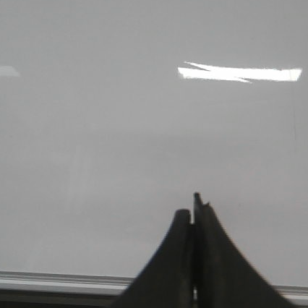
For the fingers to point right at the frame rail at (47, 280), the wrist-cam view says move down.
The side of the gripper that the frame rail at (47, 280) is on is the left.
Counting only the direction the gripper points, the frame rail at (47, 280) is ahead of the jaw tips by 190 mm.
